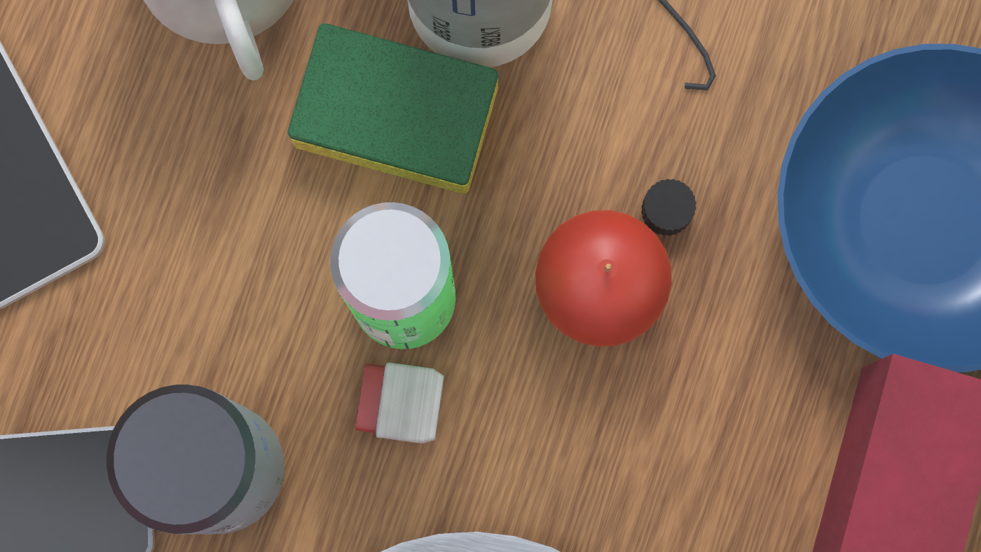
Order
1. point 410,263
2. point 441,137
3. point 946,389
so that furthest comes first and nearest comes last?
point 441,137
point 946,389
point 410,263

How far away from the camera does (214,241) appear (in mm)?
942

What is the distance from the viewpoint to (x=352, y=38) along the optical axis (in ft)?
3.038

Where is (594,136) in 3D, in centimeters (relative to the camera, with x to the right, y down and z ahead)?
(5.4, -7.3, 95.0)

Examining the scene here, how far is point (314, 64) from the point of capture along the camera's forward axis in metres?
0.924

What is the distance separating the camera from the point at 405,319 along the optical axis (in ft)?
2.658

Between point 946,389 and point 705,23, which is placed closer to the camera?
point 946,389

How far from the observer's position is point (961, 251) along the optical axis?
93.7 cm

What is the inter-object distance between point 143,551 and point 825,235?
1.242ft

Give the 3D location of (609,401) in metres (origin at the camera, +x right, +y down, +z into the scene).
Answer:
(0.060, 0.064, 0.930)

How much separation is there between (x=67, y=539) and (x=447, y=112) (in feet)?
0.938

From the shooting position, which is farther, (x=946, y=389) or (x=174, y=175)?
(x=174, y=175)

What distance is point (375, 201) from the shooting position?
945 millimetres

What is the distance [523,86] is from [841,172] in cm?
17.1

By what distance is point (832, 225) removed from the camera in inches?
36.82

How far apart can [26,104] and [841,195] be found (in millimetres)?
423

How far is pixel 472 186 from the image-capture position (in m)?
0.946
